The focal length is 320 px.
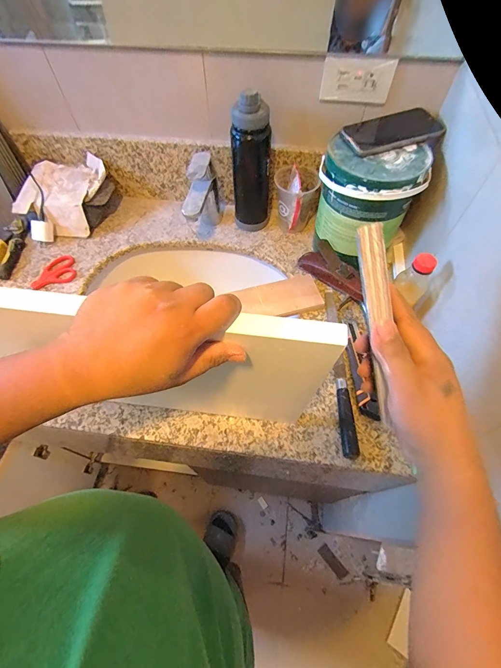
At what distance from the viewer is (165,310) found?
0.782ft

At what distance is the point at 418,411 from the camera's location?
245mm

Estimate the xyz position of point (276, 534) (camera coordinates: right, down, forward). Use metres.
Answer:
(0.099, 0.757, 1.204)

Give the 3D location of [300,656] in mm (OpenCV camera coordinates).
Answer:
(162, 1048, 1035)

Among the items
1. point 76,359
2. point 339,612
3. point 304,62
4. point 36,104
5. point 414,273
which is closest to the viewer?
point 76,359

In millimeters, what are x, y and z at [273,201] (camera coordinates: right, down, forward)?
(56, -323, 775)

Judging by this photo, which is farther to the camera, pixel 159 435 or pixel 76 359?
pixel 159 435

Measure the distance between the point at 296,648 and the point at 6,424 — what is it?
1.300 meters

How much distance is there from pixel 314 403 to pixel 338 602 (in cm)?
99.6

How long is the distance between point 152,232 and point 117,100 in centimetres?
28.4

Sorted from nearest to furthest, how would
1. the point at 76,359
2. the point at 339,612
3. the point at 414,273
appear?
the point at 76,359 < the point at 414,273 < the point at 339,612

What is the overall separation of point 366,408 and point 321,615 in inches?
39.74

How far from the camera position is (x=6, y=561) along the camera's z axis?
0.707 feet

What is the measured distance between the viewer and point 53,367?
0.766ft

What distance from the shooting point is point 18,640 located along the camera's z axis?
17.0cm

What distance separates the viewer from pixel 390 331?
257mm

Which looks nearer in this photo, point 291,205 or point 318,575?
point 291,205

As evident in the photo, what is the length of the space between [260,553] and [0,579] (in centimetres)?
120.3

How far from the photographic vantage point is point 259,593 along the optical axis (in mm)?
1124

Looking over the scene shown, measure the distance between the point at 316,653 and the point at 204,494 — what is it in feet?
1.992

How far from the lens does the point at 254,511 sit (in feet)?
4.120

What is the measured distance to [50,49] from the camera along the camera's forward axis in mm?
593
